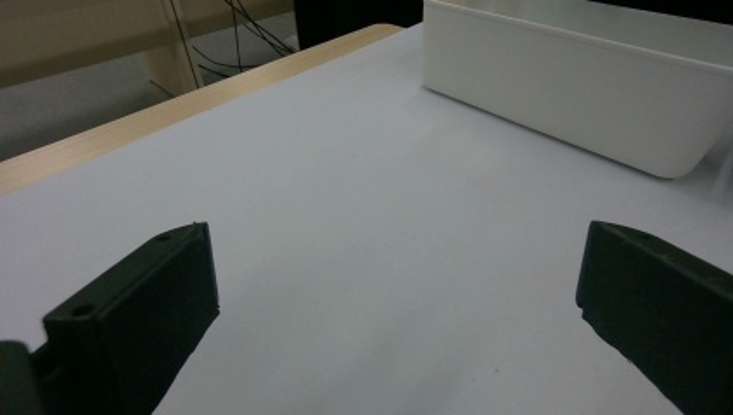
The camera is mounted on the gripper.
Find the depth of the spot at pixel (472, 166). 325 mm.
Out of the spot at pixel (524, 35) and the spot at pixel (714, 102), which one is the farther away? The spot at pixel (524, 35).
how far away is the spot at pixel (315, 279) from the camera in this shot 236 mm.
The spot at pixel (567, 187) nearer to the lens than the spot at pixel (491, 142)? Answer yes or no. Yes.
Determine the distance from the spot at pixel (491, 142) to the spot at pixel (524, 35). 94 mm.
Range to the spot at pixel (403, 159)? 331 mm.
